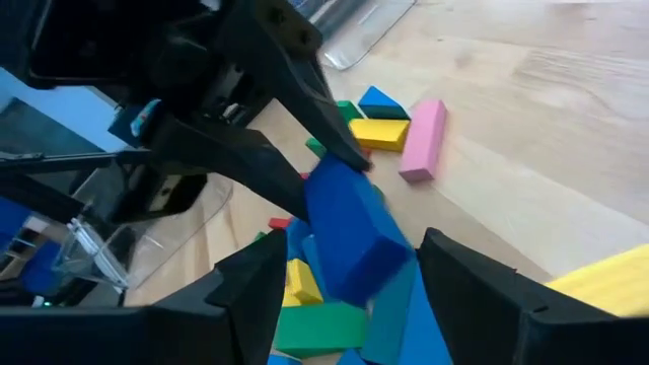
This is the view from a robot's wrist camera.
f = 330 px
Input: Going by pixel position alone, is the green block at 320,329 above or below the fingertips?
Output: below
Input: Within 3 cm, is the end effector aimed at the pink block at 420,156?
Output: no
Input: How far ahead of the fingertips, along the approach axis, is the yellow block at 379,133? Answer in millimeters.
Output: 202 mm
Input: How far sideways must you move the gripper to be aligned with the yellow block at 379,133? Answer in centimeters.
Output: right: 3.7 cm
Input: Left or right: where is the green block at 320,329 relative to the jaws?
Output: left
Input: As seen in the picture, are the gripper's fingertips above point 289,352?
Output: yes
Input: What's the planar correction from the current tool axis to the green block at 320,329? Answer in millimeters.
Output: left: 15 mm, then down: 116 mm
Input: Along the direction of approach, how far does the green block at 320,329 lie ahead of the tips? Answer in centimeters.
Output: 7.9 cm
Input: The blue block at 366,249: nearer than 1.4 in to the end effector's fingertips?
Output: yes
